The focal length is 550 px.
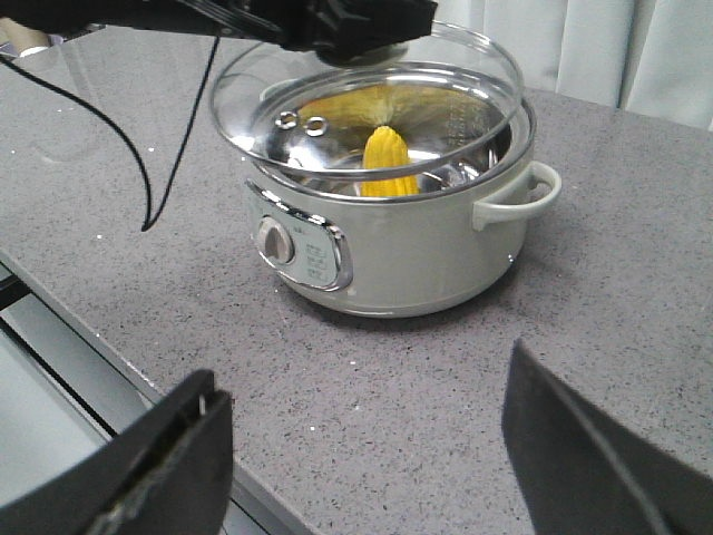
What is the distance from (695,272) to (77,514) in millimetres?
534

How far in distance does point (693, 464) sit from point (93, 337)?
0.472 m

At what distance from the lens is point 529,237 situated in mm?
534

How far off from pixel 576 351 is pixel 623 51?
0.432 metres

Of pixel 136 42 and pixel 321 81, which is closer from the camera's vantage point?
pixel 321 81

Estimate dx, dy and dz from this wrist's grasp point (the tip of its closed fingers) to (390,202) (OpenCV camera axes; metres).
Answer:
(0.022, -0.067, 0.250)

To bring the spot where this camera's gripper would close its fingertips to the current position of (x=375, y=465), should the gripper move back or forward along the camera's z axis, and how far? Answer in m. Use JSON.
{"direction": "forward", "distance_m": 0.253}

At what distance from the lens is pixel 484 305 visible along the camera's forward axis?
0.471 metres

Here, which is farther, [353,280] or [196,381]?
[353,280]

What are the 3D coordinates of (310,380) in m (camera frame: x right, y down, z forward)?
(-0.033, 0.098, 0.426)

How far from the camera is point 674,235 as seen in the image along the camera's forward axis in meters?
0.523

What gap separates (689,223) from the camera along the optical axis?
1.756ft

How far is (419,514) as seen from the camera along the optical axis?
0.343 meters

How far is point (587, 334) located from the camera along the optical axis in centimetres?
44.0

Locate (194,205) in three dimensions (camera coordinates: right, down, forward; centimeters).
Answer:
(-17.9, -5.5, 62.0)

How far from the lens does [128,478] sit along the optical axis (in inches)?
2.93

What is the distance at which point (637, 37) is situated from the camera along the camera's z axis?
0.659 meters

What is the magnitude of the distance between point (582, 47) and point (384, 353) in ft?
1.638

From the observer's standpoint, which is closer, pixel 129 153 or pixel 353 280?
pixel 353 280

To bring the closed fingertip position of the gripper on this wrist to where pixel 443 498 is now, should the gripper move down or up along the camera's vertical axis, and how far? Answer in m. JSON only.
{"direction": "down", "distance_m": 0.123}

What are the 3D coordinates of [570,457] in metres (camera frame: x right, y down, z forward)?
(0.033, 0.031, 0.084)

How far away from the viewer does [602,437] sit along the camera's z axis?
0.267 ft

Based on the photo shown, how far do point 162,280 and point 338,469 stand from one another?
26.3cm

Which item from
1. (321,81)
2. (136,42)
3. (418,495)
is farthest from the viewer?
(136,42)

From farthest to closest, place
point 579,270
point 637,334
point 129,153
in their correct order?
point 129,153, point 579,270, point 637,334

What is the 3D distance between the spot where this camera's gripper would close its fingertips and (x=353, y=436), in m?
0.287

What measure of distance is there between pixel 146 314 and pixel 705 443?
44.3cm
